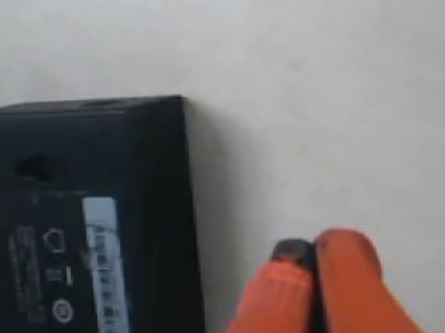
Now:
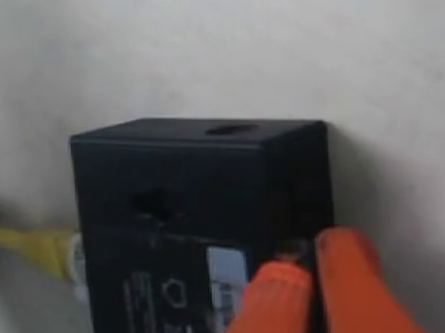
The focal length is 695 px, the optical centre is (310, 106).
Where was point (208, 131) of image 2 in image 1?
[84, 105]
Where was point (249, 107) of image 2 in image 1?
[118, 88]
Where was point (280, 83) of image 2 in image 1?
[145, 67]
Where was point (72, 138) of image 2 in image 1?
out of view
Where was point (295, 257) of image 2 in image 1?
on the gripper
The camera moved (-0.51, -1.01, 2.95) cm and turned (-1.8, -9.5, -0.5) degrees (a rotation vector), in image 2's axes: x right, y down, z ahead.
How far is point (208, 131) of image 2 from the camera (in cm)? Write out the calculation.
Match in image 1: (84, 105)
Lens distortion: small
Without the rotation = (84, 105) rotated by (1.8, 9.5, 0.5) degrees = (206, 82)
Parallax in y = 82 − 131 = -49 px
Pixels from centre = 82 − 106 = -24 px
Depth = (focal length × move down − pixels from centre × move ahead) / parallax = (695 × (-1.01) − (-24) × 2.95) / (-49) = (-701.95 − (-70.8)) / (-49) = -631.15 / (-49) = 12.9 cm
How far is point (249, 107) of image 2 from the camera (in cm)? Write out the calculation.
Match in image 1: (118, 88)
Lens distortion: small
Without the rotation = (118, 88) rotated by (1.8, 9.5, 0.5) degrees = (238, 66)
Parallax in y = 66 − 107 = -41 px
Pixels from centre = 66 − 106 = -40 px
Depth = (focal length × move down − pixels from centre × move ahead) / parallax = (695 × (-1.01) − (-40) × 2.95) / (-41) = (-701.95 − (-118)) / (-41) = -583.95 / (-41) = 14.2 cm
